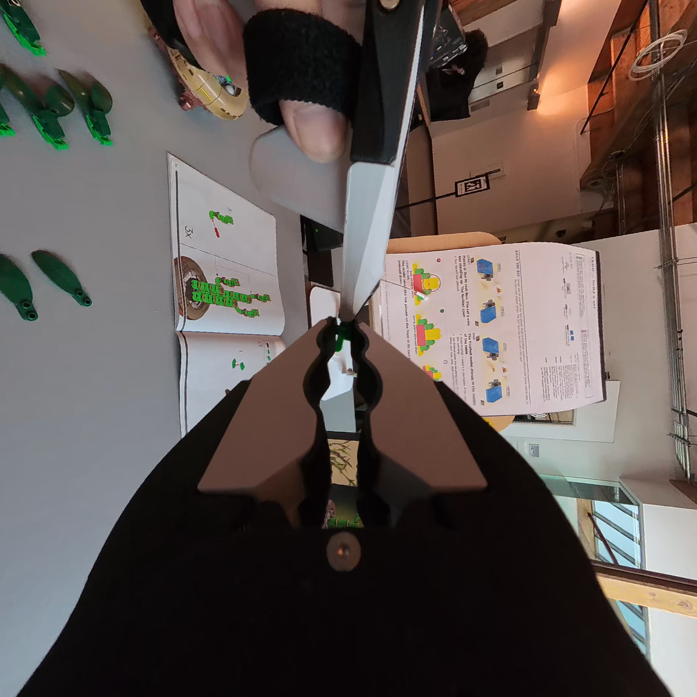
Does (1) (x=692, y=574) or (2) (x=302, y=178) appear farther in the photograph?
(1) (x=692, y=574)

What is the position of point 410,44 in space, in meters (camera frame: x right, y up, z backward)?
(0.017, 0.081, -0.078)

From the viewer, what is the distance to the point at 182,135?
33.8cm

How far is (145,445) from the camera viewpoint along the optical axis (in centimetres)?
28.2

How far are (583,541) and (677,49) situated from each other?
528.3 centimetres

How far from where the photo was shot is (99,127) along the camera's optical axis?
254 mm

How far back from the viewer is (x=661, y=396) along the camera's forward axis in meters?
3.494

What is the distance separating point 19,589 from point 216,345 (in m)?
0.241

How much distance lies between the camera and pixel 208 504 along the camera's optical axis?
2.41 inches

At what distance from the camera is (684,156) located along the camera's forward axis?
3741 millimetres

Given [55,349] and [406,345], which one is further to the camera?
[406,345]

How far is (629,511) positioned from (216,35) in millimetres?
4982

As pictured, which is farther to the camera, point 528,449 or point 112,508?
point 528,449

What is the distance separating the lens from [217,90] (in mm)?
321

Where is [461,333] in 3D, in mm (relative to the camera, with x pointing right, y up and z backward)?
(191, 26, -494)

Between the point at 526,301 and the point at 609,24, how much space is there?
7535mm

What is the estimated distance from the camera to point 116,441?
0.261m

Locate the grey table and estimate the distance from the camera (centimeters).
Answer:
(95, 414), 24.9 centimeters

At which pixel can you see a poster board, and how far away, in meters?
[490, 329], 0.489 meters
